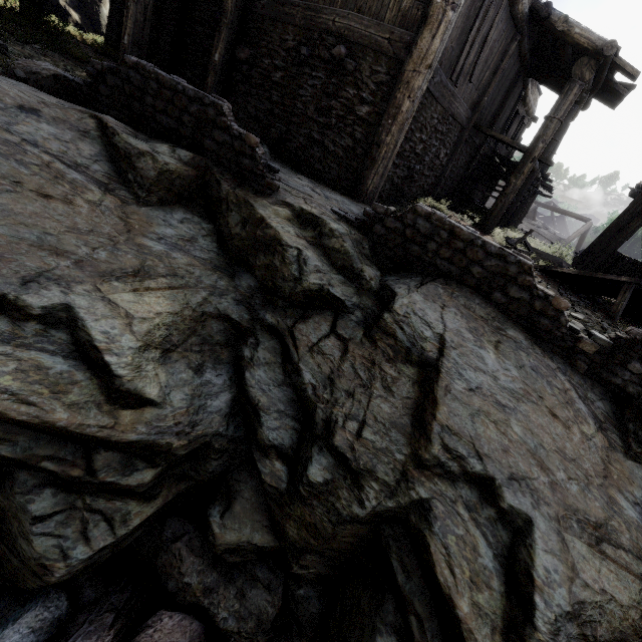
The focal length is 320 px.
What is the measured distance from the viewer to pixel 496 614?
298 centimetres

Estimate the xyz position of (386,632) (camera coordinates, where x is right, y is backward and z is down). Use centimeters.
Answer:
(71, -346, 336)

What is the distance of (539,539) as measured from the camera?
10.1 feet

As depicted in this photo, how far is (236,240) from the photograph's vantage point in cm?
472

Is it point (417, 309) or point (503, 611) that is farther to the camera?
point (417, 309)

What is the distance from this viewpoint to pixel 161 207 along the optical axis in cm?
438

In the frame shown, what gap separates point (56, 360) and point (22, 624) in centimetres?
278

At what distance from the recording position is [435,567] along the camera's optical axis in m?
3.16

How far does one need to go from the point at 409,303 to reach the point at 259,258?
2.23m

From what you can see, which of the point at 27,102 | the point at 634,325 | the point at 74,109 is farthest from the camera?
the point at 634,325

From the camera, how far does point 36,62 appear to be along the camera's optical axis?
16.6ft

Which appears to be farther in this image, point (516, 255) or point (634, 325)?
point (634, 325)

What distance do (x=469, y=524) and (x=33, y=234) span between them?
5238 millimetres

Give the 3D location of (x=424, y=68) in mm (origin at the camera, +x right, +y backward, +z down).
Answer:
(1870, -5781, -4544)

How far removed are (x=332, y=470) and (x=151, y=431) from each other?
80.1 inches

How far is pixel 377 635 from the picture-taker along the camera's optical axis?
11.3 ft

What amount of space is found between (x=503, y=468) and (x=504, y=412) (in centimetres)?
62

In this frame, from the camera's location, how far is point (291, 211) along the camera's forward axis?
4.79 meters

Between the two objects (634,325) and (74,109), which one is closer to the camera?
(74,109)

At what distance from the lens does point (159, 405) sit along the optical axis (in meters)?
3.48

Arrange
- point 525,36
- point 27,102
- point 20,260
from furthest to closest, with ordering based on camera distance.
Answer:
point 525,36 → point 27,102 → point 20,260

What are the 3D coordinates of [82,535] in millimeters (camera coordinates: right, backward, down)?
(-2545, -3430, 2288)

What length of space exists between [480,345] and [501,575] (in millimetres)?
2396
